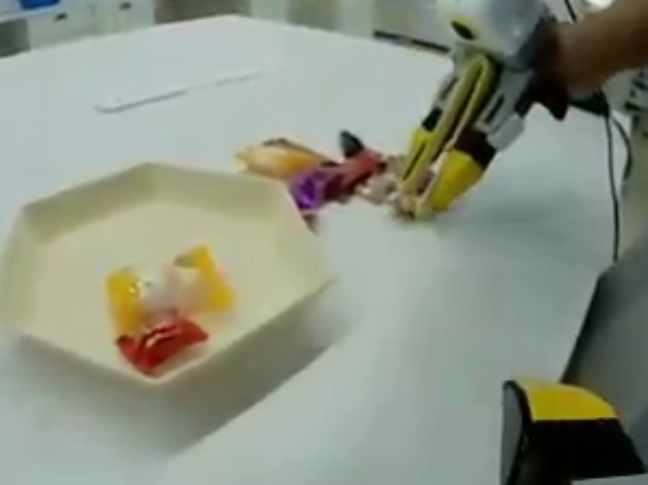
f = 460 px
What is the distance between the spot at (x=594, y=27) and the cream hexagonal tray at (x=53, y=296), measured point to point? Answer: Approximately 45.9cm.
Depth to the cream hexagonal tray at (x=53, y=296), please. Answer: Approximately 25.5cm.
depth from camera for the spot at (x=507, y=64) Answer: Approximately 32.6cm.
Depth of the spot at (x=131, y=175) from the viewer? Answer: Approximately 34.5cm.
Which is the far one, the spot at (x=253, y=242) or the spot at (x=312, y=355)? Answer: The spot at (x=253, y=242).
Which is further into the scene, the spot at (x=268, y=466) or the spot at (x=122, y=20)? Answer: The spot at (x=122, y=20).
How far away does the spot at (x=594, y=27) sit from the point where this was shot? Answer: Approximately 30.7cm.
